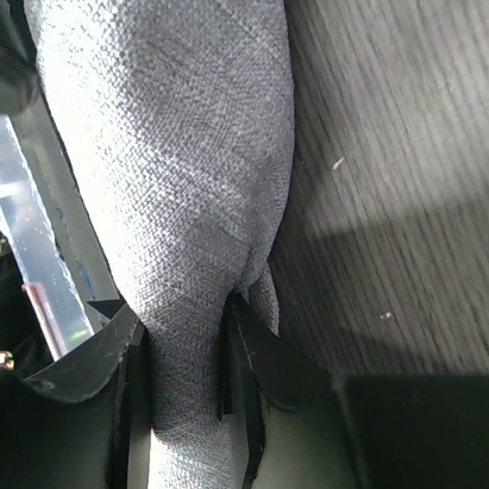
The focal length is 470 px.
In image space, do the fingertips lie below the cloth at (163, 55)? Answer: Yes.
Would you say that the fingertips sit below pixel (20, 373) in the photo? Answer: No.
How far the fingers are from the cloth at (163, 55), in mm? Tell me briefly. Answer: The Euclidean distance from the gripper fingertips to the cloth at (163, 55) is 84 millimetres.
